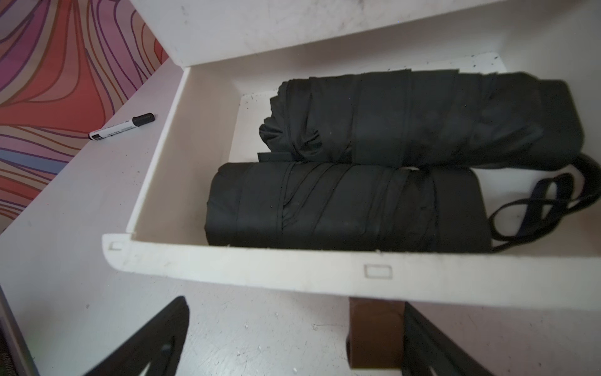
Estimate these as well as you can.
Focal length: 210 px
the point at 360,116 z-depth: 13 cm
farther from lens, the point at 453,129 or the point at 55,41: The point at 55,41
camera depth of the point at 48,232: 35 cm
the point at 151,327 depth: 7 cm
